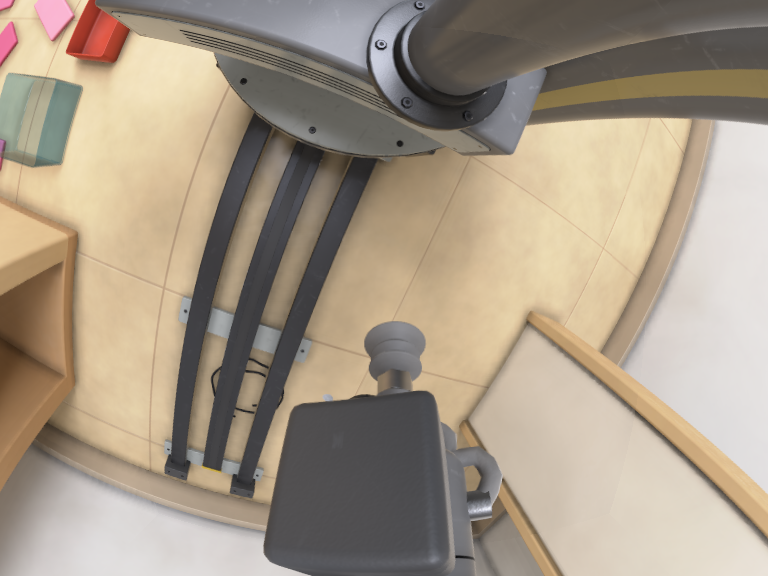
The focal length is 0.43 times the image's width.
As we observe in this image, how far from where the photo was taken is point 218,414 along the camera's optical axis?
0.702 metres

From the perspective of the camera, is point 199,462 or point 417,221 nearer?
point 417,221

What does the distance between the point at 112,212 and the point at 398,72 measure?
68.0cm

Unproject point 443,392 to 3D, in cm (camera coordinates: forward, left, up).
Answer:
(84.7, -15.8, -27.7)

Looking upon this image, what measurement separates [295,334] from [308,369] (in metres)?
0.123

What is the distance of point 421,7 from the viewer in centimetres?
14.5

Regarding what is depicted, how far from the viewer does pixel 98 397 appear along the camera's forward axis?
645 mm

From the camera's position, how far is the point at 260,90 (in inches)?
12.52

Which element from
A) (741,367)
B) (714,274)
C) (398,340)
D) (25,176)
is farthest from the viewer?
(714,274)

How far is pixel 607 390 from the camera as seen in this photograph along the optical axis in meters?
0.534

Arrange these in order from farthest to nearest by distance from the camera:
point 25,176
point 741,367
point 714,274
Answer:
1. point 714,274
2. point 741,367
3. point 25,176

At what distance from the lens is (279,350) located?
2.178ft

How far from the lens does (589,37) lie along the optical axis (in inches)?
2.39

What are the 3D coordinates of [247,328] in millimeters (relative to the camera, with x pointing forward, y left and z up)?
(645, 281, -83)

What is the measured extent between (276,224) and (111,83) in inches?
19.46

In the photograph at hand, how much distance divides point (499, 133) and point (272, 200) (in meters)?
0.479

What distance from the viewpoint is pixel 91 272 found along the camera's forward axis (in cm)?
54.7

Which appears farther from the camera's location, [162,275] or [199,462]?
[199,462]

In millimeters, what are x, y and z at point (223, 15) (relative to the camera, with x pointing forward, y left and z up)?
(131, 93, 157)

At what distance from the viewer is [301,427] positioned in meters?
0.062

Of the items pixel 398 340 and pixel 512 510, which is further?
pixel 512 510

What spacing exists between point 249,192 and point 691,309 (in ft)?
3.946

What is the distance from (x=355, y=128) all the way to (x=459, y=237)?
1.328 feet
